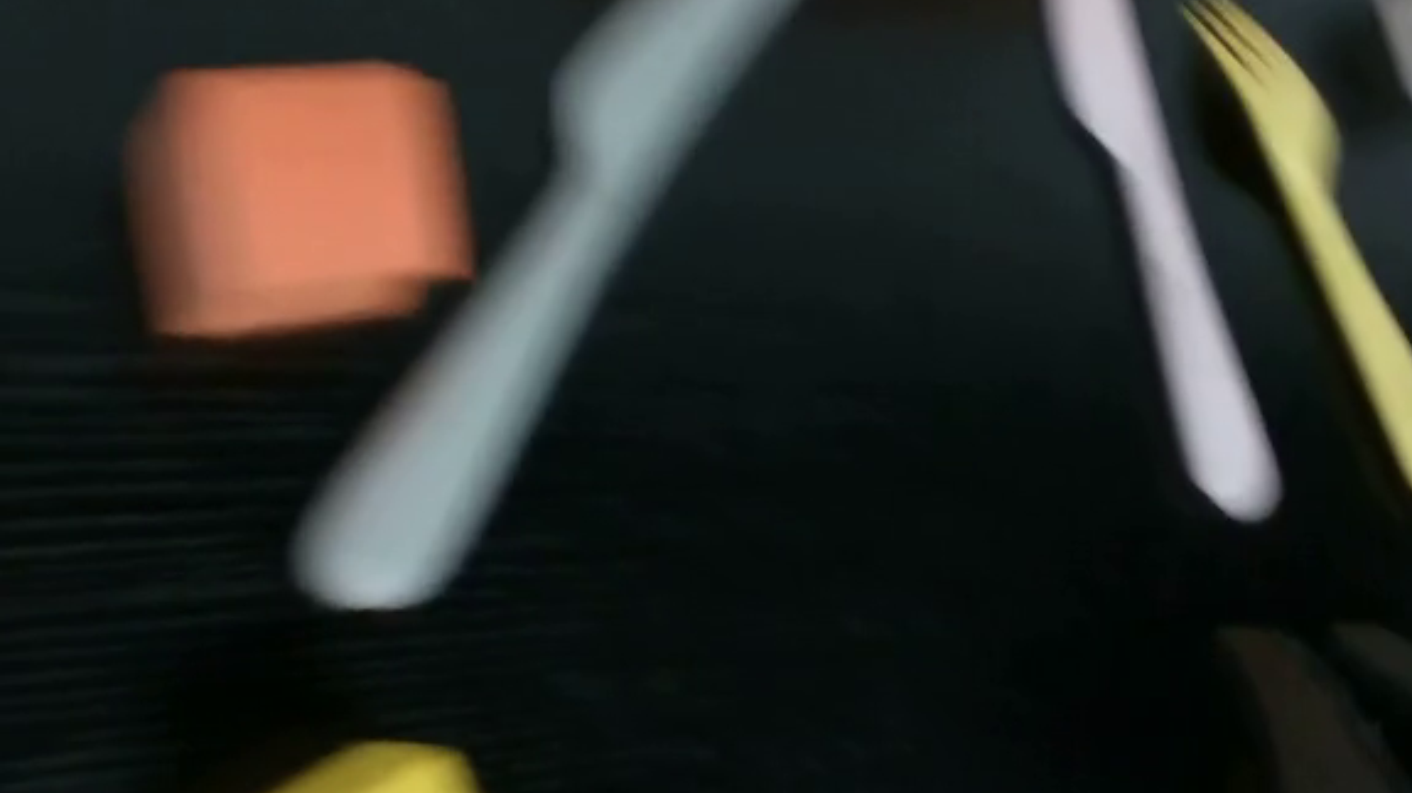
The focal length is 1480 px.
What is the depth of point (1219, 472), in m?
0.387
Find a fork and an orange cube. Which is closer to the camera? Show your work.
Fork: at (1295, 128), depth ≈ 43.2 cm
Orange cube: at (298, 190), depth ≈ 24.5 cm
Compare the depths: 24.5 < 43.2
Closer: orange cube
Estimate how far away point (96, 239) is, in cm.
26.3
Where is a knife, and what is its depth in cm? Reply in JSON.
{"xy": [1089, 11], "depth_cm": 40.5}
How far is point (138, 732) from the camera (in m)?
0.248
